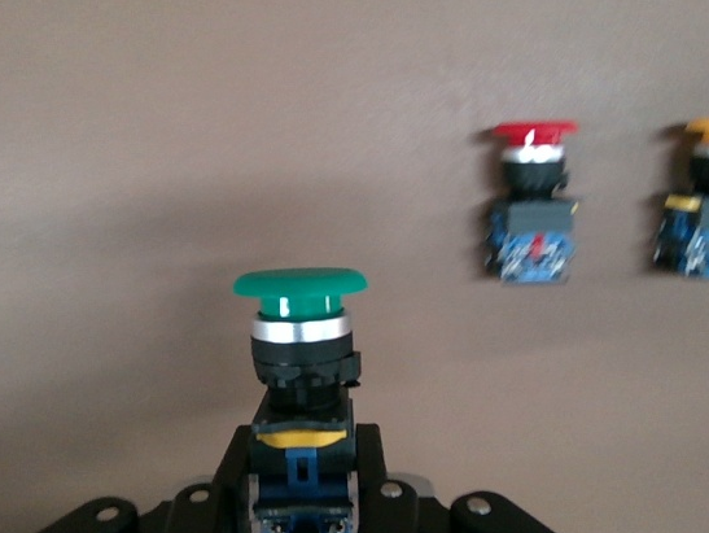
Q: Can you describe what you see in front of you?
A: I see a green-capped push button at my black gripper, with a red-capped one and a partly visible yellow-orange one lying on a plain tan surface.
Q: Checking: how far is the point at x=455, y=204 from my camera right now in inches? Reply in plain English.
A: Measured from the camera, the point at x=455, y=204 is 10 inches away.
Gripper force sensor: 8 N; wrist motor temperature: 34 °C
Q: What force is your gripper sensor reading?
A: My gripper force sensor reads 8 N.
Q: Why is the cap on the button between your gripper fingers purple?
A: It's green, not purple
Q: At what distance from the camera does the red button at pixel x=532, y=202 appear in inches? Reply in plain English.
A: In this image, the depth of the red button at pixel x=532, y=202 is roughly 10 inches.
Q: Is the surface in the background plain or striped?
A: Plain
